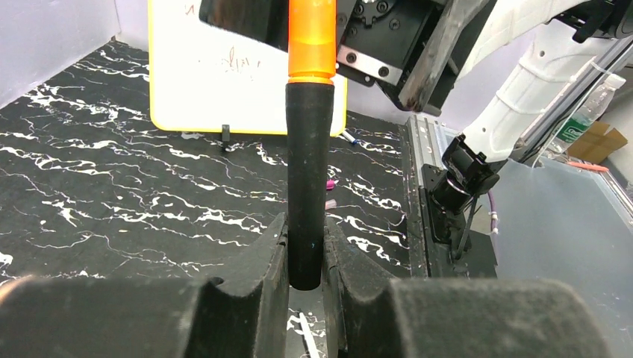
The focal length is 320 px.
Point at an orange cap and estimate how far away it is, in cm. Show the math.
Position in the image: (312, 38)
Edges: (288, 42), (336, 42)
Size in the image = 336 - 288 = 48 px
Real size ≈ 1.5 cm
Depth = focal length · real size / size in the image = 320 · 1.5 / 48 = 10.0 cm
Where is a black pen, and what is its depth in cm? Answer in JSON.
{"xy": [310, 180], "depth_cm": 11.2}
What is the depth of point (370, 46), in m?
0.182
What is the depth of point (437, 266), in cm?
51.4
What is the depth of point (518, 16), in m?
0.294
